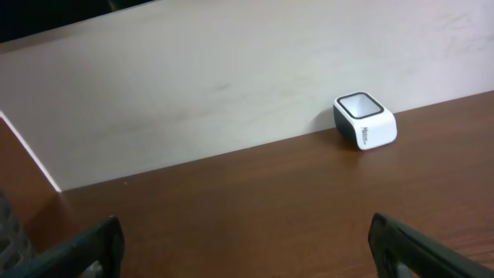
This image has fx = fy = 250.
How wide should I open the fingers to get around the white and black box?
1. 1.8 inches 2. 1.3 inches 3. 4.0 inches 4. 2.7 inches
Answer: 3
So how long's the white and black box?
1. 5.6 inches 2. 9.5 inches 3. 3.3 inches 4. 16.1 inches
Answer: 1
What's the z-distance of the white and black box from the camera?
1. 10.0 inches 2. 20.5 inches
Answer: 2
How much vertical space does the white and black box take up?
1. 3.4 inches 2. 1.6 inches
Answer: 1
